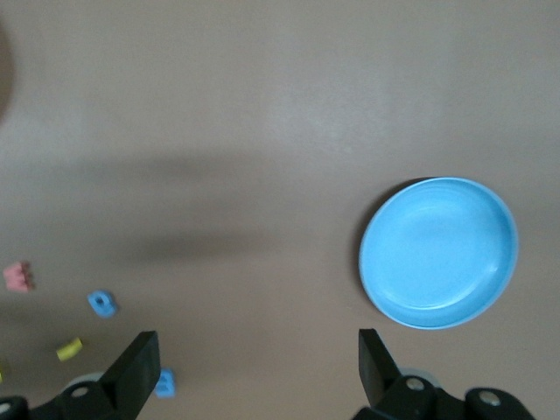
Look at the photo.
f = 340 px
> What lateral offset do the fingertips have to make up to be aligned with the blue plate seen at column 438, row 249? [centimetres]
It's 21.6 cm right.
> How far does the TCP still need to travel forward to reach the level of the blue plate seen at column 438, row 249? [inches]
10.6 in along the approach axis.
